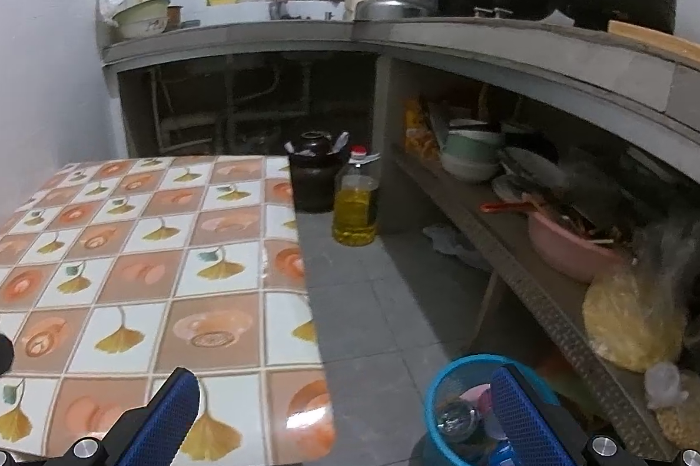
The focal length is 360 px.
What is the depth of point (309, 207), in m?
1.455
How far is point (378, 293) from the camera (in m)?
1.097
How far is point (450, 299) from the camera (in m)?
1.079
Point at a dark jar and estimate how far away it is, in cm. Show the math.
Position in the image: (314, 174)
Endpoints: (315, 212), (317, 131)
Size in the image = sqrt((317 - 315)**2 + (212 - 131)**2) = 81 px
True size ~ 33.0 cm
Depth = focal length * true size / size in the image = 360 * 33.0 / 81 = 146.7 cm
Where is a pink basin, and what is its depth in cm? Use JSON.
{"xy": [567, 250], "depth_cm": 54.3}
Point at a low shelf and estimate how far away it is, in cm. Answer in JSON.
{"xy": [543, 286], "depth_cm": 56.7}
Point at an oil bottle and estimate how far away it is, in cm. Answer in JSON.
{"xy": [356, 203], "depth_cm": 124.0}
